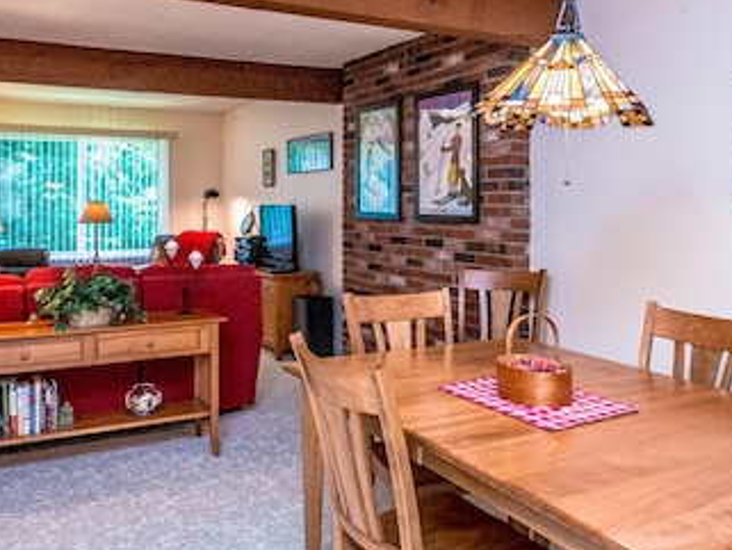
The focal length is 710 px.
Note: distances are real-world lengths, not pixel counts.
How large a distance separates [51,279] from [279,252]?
250 cm

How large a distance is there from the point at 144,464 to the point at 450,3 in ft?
8.38

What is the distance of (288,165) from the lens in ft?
21.2

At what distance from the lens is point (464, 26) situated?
3104 mm

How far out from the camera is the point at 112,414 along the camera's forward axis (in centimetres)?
364

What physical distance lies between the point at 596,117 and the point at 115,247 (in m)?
6.89

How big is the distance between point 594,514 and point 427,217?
3.18 metres

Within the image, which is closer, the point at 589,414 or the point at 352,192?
the point at 589,414

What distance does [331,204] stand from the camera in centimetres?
568

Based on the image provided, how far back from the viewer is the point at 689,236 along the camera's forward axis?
2896 mm

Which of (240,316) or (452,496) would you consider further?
(240,316)

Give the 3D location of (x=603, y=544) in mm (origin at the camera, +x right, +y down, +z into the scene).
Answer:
(371, 420, 1120)

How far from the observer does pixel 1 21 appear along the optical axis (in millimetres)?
4016

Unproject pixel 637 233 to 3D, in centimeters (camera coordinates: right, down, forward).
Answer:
(118, -18, 310)

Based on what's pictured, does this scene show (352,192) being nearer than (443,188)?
No

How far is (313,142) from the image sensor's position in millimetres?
5962

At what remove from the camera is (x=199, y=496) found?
3.06 meters

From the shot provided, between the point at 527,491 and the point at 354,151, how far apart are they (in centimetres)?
402

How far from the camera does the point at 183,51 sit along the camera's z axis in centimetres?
477

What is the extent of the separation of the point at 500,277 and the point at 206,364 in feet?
5.40

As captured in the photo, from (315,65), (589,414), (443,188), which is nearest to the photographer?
(589,414)

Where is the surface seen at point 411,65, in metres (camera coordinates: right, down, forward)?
(0.28, -1.31, 4.41)

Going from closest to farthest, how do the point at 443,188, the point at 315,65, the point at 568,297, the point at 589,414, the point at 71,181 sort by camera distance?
the point at 589,414
the point at 568,297
the point at 443,188
the point at 315,65
the point at 71,181
